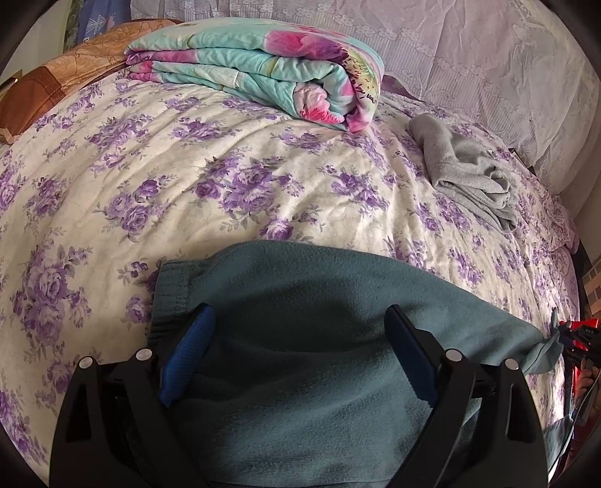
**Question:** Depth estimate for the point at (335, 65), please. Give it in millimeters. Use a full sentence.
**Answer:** The point at (335, 65) sits 208 millimeters from the camera.

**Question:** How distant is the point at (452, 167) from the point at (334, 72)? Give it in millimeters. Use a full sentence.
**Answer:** Going straight from the point at (334, 72) to the point at (452, 167) covers 211 millimeters.

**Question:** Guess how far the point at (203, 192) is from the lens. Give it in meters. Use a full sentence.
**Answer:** From where the picture was taken, the point at (203, 192) is about 0.148 meters away.

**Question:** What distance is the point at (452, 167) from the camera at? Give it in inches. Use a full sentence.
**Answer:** From the lens, the point at (452, 167) is about 10.6 inches away.

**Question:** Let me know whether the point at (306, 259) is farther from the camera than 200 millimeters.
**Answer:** no

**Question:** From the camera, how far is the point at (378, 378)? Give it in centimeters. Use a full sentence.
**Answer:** From the viewpoint of this photo, the point at (378, 378) is 9.9 centimeters away.

